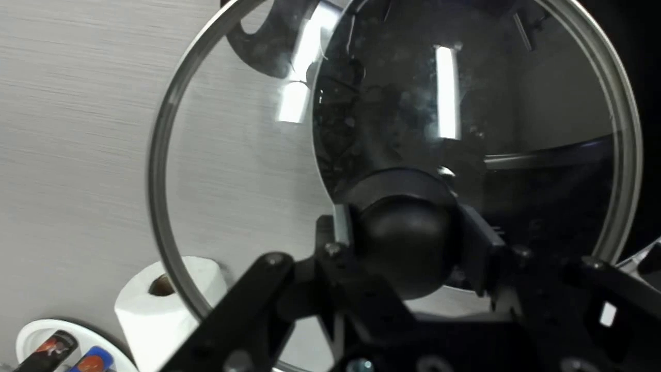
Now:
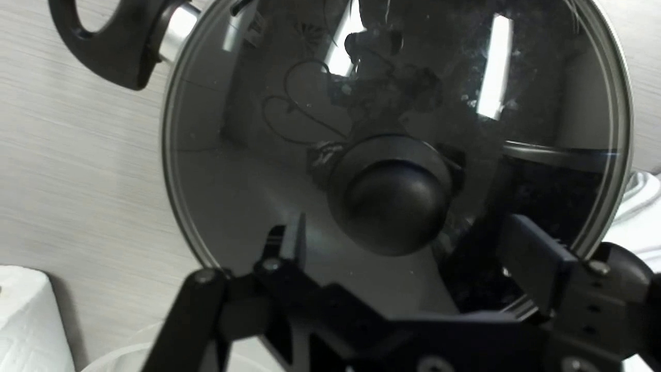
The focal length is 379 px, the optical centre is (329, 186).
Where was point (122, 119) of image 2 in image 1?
[266, 130]
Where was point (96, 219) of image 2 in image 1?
[250, 215]
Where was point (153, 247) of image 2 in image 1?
[297, 234]
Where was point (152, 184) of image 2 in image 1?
[293, 181]
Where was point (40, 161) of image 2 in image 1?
[206, 172]
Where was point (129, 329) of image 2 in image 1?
hidden
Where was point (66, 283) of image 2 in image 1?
[230, 270]
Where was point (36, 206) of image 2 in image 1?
[204, 208]
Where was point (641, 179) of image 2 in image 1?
out of view
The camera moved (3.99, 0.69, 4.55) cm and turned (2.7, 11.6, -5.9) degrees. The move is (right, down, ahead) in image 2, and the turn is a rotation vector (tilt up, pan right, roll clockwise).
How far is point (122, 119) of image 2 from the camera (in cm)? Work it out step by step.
Same point in image 1: (266, 130)
Lens distortion: small
Without the rotation = (266, 130) rotated by (-2.7, -11.6, 5.9) degrees = (190, 135)
Parallax in x = 190 - 122 = 68 px
Pixels from centre = 190 - 329 = -139 px
Depth = (focal length * move right - pixels from centre * move ahead) / parallax = (379 * 3.99 - (-139) * 4.55) / 68 = (1512.21 - (-632.45)) / 68 = 2144.66 / 68 = 31.5 cm
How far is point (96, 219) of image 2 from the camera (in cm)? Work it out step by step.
Same point in image 1: (250, 215)
Lens distortion: small
Without the rotation = (250, 215) rotated by (-2.7, -11.6, 5.9) degrees = (161, 223)
Parallax in x = 161 - 96 = 65 px
Pixels from centre = 161 - 329 = -168 px
Depth = (focal length * move right - pixels from centre * move ahead) / parallax = (379 * 3.99 - (-168) * 4.55) / 65 = (1512.21 - (-764.4)) / 65 = 2276.61 / 65 = 35.0 cm
